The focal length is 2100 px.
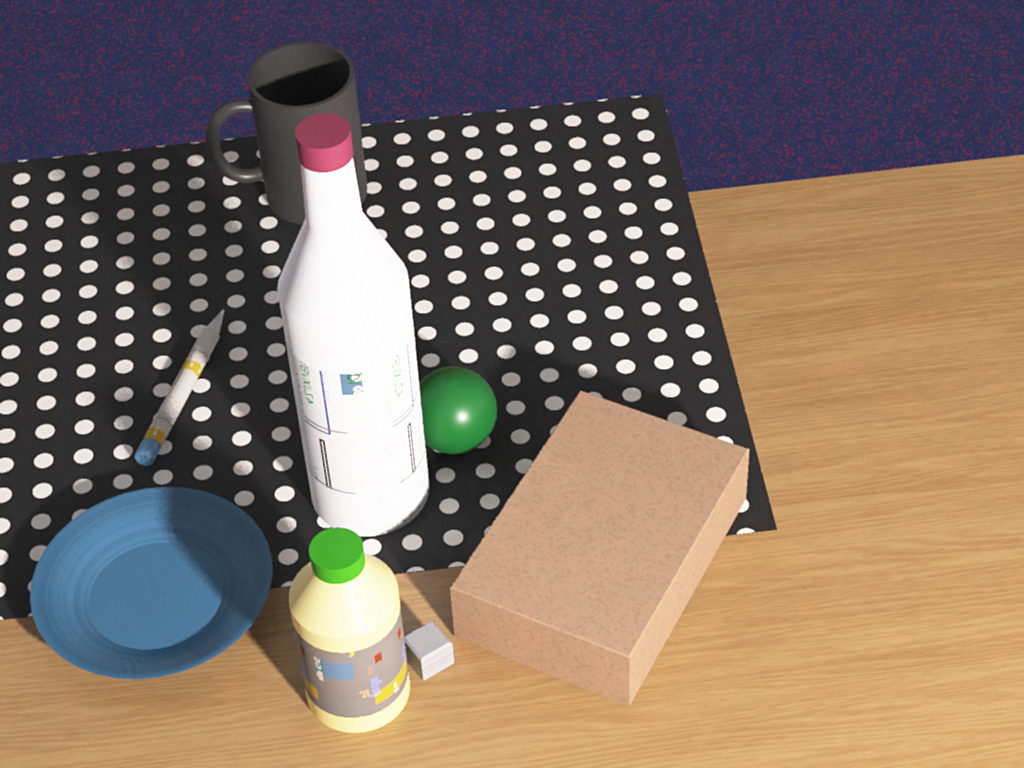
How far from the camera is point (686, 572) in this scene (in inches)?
49.50

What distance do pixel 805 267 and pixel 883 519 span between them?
232 millimetres

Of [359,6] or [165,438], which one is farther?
[359,6]

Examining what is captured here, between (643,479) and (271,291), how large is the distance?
342 mm

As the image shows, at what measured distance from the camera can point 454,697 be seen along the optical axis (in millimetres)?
1245

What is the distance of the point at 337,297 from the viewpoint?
1187 mm

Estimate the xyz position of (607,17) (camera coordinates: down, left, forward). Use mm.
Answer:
(-476, -124, 2730)

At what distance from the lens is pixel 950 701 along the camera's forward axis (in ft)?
4.038

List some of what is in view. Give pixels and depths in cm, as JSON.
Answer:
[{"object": "plate", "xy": [151, 583], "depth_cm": 130.6}, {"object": "marker", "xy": [179, 392], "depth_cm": 140.5}]

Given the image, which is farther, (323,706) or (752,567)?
(752,567)

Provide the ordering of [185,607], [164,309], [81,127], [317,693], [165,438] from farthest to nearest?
[81,127], [164,309], [165,438], [185,607], [317,693]

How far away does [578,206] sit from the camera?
153.5 cm

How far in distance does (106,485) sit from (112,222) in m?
0.255

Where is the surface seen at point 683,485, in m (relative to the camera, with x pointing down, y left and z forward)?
(0.062, -0.105, 1.285)

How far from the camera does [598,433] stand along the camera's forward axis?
131.6cm

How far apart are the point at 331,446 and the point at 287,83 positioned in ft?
1.184

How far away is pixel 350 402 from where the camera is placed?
123.9 centimetres

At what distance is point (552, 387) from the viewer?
4.634 ft
